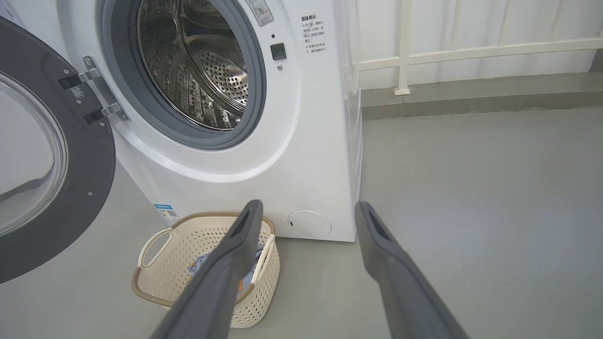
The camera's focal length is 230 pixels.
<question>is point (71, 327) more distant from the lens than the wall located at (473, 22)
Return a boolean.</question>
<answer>False</answer>
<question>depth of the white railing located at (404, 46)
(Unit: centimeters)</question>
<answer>The depth is 96.7 cm.</answer>
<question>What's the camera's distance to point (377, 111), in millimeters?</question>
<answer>That's 1063 mm.</answer>
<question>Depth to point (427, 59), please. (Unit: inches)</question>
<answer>It's roughly 38.3 in from the lens.</answer>
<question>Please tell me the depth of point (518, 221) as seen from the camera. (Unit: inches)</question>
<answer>Roughly 20.9 in.</answer>
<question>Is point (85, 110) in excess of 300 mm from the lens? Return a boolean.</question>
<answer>True</answer>
